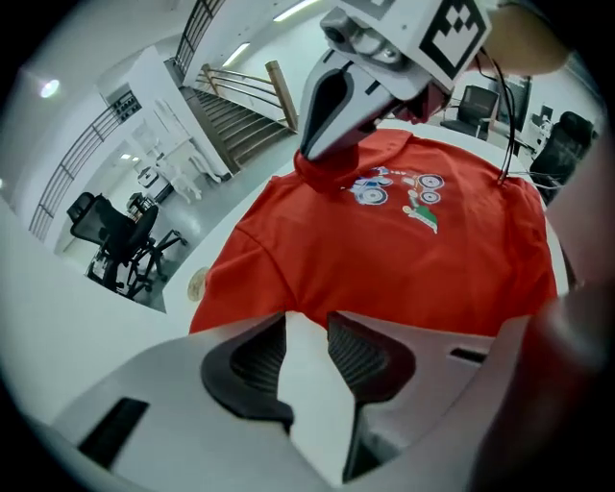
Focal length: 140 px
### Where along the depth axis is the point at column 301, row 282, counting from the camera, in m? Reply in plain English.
The camera sees the point at column 301, row 282 at a depth of 0.145 m.

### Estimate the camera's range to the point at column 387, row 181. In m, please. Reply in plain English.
From where the picture was taken, the point at column 387, row 181 is about 0.195 m away.

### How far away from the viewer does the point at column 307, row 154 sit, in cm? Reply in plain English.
Looking through the camera, the point at column 307, row 154 is about 14.6 cm away.

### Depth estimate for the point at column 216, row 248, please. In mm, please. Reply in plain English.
The point at column 216, row 248 has a depth from the camera of 230 mm.

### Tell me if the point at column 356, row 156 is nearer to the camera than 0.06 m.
No

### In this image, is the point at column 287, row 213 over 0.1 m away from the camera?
Yes

